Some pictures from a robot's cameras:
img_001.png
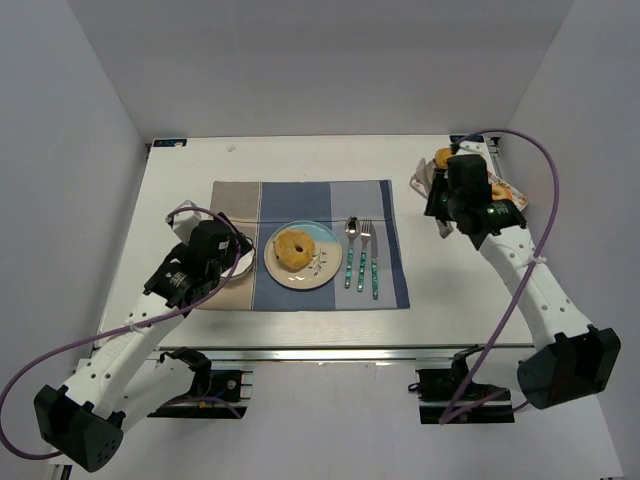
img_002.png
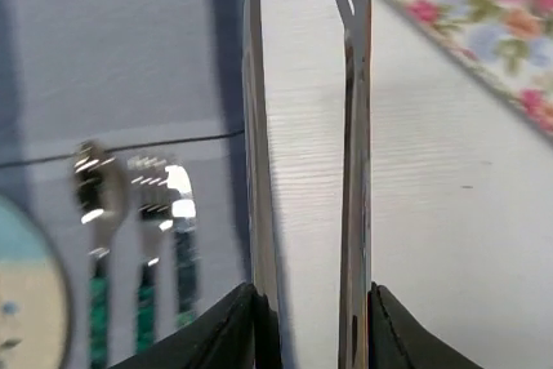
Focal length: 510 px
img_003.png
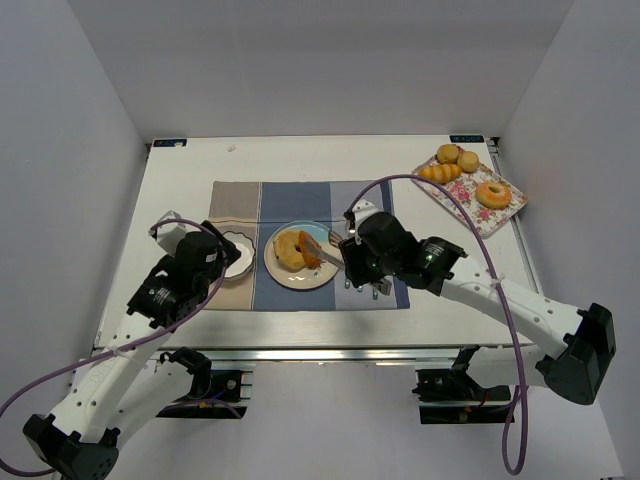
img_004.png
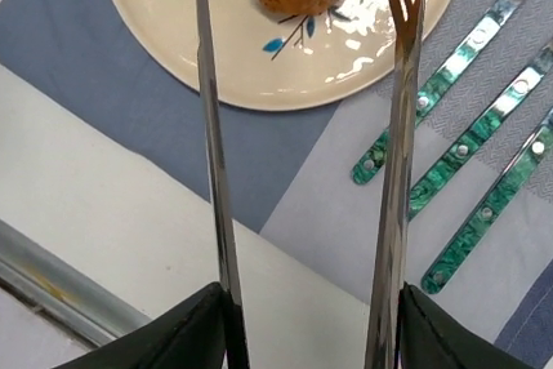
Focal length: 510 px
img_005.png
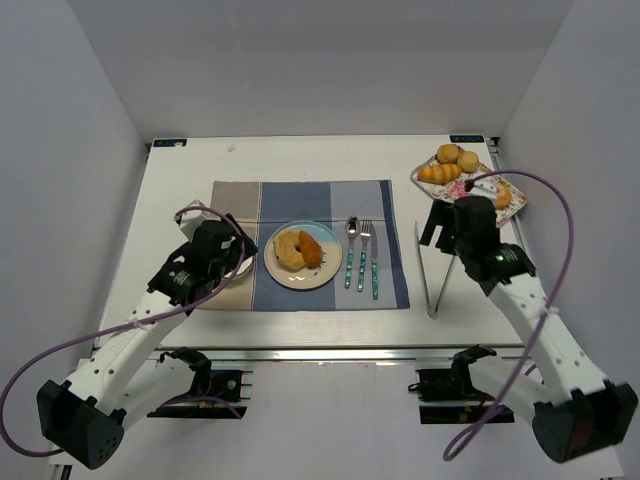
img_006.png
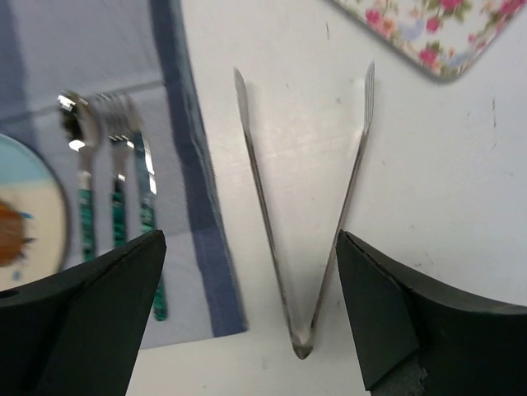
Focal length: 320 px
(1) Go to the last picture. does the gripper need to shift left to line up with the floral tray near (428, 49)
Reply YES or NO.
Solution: NO
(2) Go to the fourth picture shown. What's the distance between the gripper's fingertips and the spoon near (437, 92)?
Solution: 178 millimetres
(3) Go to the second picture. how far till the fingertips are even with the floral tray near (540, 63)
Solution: 234 millimetres
